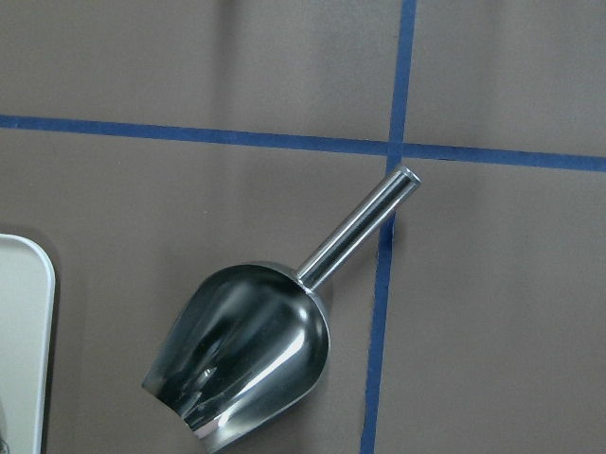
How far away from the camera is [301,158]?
317 millimetres

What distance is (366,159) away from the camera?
0.313 metres

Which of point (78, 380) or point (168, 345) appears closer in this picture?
point (168, 345)

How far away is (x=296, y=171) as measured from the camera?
317mm

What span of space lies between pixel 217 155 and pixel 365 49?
131 millimetres

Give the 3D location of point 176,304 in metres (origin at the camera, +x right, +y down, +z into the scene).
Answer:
(-0.095, 0.059, 0.327)

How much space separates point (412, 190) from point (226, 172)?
0.138m

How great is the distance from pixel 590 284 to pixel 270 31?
28.7cm

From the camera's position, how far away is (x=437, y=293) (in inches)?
12.19

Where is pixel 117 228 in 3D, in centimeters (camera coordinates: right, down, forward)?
(-14.0, 0.2, 32.9)

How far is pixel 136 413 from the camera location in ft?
1.080

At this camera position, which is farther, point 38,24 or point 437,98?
point 38,24

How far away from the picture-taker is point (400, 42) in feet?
1.018

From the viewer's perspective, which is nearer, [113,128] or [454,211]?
[454,211]

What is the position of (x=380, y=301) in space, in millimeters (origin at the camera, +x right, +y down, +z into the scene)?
(54, 54, 313)

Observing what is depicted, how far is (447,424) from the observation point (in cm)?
31.0

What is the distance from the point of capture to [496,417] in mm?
307

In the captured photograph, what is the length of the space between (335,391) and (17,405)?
243mm

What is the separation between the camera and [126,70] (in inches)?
12.89

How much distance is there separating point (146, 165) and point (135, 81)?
2.50 inches

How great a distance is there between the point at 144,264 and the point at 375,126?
19.8 centimetres
